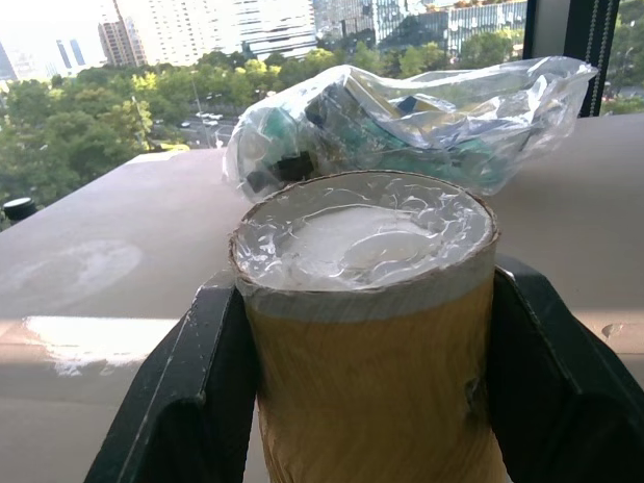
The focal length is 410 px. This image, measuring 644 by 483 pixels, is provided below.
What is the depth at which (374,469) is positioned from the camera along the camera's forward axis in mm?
72

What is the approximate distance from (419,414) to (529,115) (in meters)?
0.329

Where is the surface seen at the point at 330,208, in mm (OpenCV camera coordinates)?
(2, -8, 97)

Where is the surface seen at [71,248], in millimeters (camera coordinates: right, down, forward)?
(-221, 6, 358)

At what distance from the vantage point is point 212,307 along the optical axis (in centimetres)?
7.4

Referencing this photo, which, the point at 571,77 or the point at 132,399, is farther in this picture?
the point at 571,77

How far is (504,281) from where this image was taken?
0.241 ft

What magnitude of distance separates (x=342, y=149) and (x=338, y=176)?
21.4cm

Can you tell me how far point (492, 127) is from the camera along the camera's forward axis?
0.317 metres

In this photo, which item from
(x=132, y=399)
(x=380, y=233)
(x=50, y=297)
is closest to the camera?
(x=132, y=399)

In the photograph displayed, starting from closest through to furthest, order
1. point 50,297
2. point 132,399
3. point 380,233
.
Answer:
1. point 132,399
2. point 380,233
3. point 50,297

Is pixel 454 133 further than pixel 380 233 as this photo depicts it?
Yes

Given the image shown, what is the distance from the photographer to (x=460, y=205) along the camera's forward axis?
0.085 m

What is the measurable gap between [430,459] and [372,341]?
0.027 m

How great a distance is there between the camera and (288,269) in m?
0.073

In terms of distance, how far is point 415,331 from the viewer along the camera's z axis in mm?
63

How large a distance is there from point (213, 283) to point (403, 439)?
4.6cm

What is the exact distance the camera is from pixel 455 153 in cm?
31.2

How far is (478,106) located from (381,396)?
0.347 meters

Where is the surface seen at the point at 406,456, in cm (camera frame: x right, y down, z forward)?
(1.5, 3.7, 7.0)

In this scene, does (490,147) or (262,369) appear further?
(490,147)

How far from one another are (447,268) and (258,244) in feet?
0.128

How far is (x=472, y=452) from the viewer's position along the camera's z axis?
0.074m
